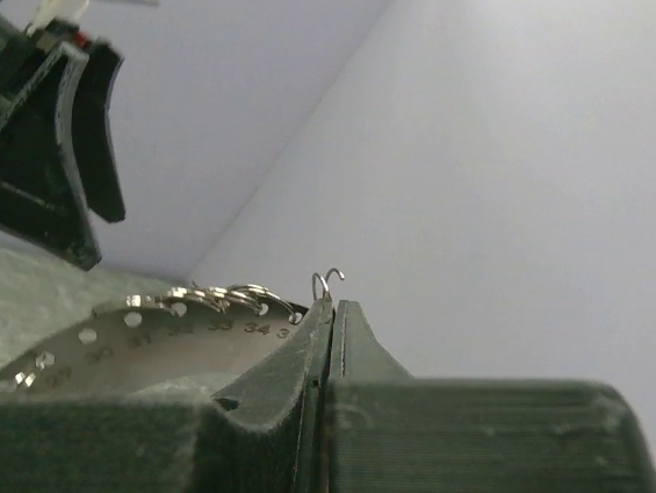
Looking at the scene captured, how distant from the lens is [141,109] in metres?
0.780

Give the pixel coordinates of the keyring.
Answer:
[171, 337]

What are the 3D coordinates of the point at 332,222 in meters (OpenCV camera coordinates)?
(0.010, -0.042, 0.895)

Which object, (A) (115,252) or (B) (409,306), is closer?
(B) (409,306)

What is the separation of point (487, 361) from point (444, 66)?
45.5cm

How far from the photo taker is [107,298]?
0.817 metres

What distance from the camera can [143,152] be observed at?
829mm

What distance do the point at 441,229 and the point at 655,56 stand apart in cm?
34.1

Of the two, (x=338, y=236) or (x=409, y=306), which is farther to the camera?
(x=338, y=236)

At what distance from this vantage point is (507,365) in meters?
0.653

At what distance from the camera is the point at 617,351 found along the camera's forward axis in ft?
1.809

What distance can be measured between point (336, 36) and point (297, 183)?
0.895 feet

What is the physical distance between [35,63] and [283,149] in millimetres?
749

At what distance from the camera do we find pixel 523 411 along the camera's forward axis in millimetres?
32

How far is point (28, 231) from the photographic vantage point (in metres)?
0.282

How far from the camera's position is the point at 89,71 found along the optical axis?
1.155ft

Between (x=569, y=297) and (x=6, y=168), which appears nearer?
(x=6, y=168)

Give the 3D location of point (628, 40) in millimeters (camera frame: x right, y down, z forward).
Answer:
(364, -250, 586)
